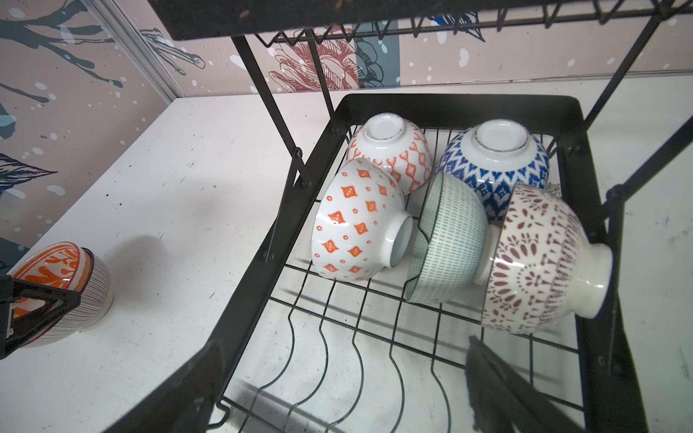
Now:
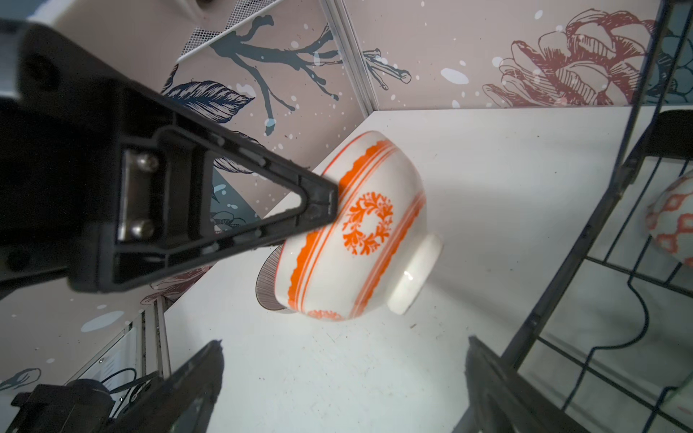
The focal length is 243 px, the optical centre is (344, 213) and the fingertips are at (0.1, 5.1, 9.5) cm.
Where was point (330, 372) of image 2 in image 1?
[133, 374]
